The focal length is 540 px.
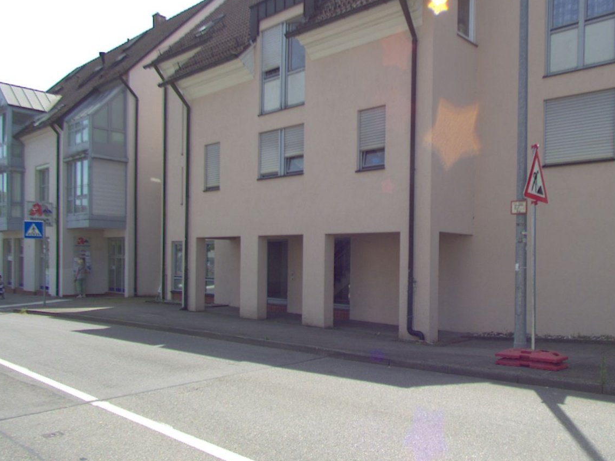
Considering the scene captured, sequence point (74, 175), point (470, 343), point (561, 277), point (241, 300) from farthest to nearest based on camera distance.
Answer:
point (74, 175) > point (241, 300) > point (561, 277) > point (470, 343)

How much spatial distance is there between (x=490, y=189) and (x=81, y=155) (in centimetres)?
1846

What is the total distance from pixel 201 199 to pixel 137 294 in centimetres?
930

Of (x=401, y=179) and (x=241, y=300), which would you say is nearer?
(x=401, y=179)

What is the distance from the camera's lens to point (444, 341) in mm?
9923

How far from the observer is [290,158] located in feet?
47.5

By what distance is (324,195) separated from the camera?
42.7ft

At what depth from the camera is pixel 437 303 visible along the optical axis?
1087cm

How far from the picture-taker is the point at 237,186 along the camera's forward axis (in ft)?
51.1

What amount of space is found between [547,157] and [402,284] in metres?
3.97

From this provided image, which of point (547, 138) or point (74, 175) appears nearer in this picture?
point (547, 138)

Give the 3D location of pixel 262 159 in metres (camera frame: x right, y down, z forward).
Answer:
(-1.15, -1.83, 14.84)

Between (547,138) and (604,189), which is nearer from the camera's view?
(604,189)

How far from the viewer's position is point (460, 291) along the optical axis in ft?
39.6

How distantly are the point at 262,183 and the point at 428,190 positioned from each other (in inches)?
212

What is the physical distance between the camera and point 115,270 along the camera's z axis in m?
26.0

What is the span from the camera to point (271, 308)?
16.5 m

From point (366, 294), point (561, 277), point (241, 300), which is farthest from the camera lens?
point (241, 300)

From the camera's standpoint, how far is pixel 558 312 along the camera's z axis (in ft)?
33.9

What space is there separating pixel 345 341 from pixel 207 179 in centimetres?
906

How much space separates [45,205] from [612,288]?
2351 centimetres

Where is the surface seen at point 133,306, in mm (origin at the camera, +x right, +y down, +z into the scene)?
(-5370, 2342, 17607)

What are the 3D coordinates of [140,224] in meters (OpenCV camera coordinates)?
(-7.24, -0.23, 24.97)
